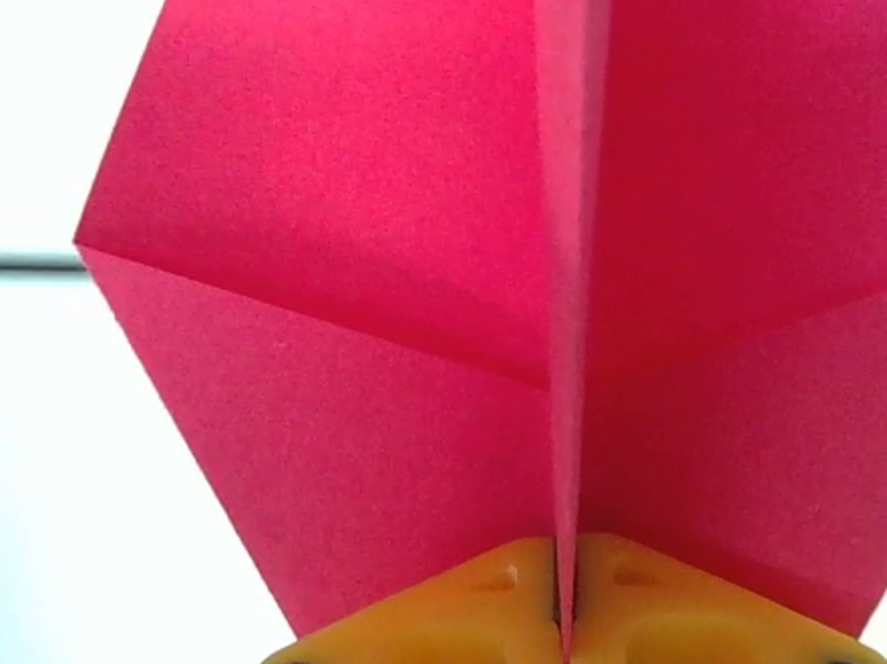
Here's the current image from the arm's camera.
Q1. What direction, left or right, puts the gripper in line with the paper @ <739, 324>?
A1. right

